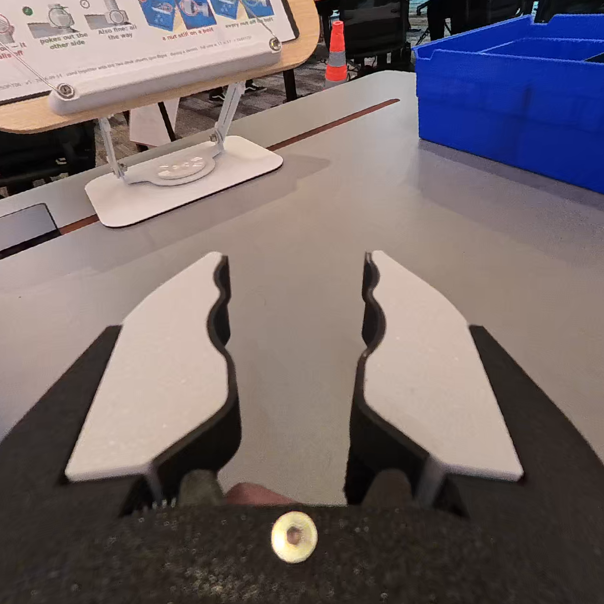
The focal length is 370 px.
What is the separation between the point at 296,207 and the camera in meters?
0.370

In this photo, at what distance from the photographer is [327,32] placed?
8.561ft

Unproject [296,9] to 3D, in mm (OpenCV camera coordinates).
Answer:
(-7, -306, 364)

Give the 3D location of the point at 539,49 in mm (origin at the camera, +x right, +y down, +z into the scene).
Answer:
(310, -332, 462)

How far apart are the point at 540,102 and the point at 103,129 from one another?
408 millimetres

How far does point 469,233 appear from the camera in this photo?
0.996 feet

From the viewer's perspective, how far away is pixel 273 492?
0.177 metres

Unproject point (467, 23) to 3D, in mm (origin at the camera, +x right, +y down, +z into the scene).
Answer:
(1416, -2408, 3017)

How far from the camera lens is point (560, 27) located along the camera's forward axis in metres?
0.439

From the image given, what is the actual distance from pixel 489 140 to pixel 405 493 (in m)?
0.422

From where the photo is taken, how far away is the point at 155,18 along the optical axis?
309mm

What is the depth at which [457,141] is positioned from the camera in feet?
1.365

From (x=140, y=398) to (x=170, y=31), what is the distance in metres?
0.367

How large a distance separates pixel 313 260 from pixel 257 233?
0.243 feet

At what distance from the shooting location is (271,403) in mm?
211

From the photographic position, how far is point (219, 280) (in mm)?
112
